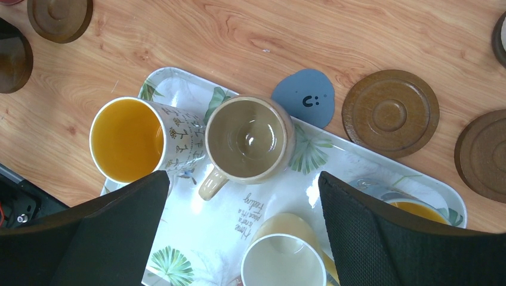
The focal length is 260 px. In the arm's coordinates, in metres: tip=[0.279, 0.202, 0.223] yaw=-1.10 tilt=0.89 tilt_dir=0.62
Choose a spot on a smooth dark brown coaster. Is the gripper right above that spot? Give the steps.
Smooth dark brown coaster: pixel (480, 147)
Where the gripper would land: (271, 159)
Gap right in the picture ≈ 0.243 m
Gap up in the picture ≈ 0.014 m
Picture right, in the arm's axes = (cos(yaw), sin(yaw)) = (cos(-1.10), sin(-1.10)) = (0.454, -0.891)
Picture up, in the arm's axes = (-sin(yaw), cos(yaw)) = (0.891, 0.454)
Move = gap right * picture right + gap up * picture up = 0.243 * (0.454, -0.891) + 0.014 * (0.891, 0.454) = (0.123, -0.210) m
New position = tip + move = (0.279, 0.202) + (0.123, -0.210) = (0.402, -0.008) m
Distance to move = sqrt(0.123^2 + (-0.210)^2) = 0.243 m
Lined up (within 0.02 m)? 0.243 >= 0.02, so no
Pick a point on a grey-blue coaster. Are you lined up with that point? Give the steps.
Grey-blue coaster: pixel (302, 93)
Where the gripper would land: (271, 159)
Gap right in the picture ≈ 0.039 m
Gap up in the picture ≈ 0.085 m
Picture right, in the arm's axes = (cos(yaw), sin(yaw)) = (cos(-1.10), sin(-1.10)) = (0.454, -0.891)
Picture up, in the arm's axes = (-sin(yaw), cos(yaw)) = (0.891, 0.454)
Move = gap right * picture right + gap up * picture up = 0.039 * (0.454, -0.891) + 0.085 * (0.891, 0.454) = (0.093, 0.004) m
New position = tip + move = (0.279, 0.202) + (0.093, 0.004) = (0.372, 0.206) m
Distance to move = sqrt(0.093^2 + 0.004^2) = 0.093 m
Lined up (within 0.02 m)? 0.093 >= 0.02, so no
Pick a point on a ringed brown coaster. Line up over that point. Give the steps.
Ringed brown coaster: pixel (391, 106)
Where the gripper would land: (271, 159)
Gap right in the picture ≈ 0.146 m
Gap up in the picture ≈ 0.065 m
Picture right, in the arm's axes = (cos(yaw), sin(yaw)) = (cos(-1.10), sin(-1.10)) = (0.454, -0.891)
Picture up, in the arm's axes = (-sin(yaw), cos(yaw)) = (0.891, 0.454)
Move = gap right * picture right + gap up * picture up = 0.146 * (0.454, -0.891) + 0.065 * (0.891, 0.454) = (0.124, -0.101) m
New position = tip + move = (0.279, 0.202) + (0.124, -0.101) = (0.403, 0.101) m
Distance to move = sqrt(0.124^2 + (-0.101)^2) = 0.160 m
Already lined up (within 0.02 m)? 0.160 >= 0.02, so no
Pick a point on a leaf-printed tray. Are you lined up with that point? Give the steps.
Leaf-printed tray: pixel (206, 229)
Where the gripper would land: (271, 159)
Gap right in the picture ≈ -0.097 m
Gap up in the picture ≈ -0.102 m
Picture right, in the arm's axes = (cos(yaw), sin(yaw)) = (cos(-1.10), sin(-1.10)) = (0.454, -0.891)
Picture up, in the arm's axes = (-sin(yaw), cos(yaw)) = (0.891, 0.454)
Move = gap right * picture right + gap up * picture up = -0.097 * (0.454, -0.891) + (-0.102) * (0.891, 0.454) = (-0.135, 0.040) m
New position = tip + move = (0.279, 0.202) + (-0.135, 0.040) = (0.144, 0.242) m
Distance to move = sqrt((-0.135)^2 + 0.040^2) = 0.141 m
Lined up (within 0.02 m)? 0.141 >= 0.02, so no
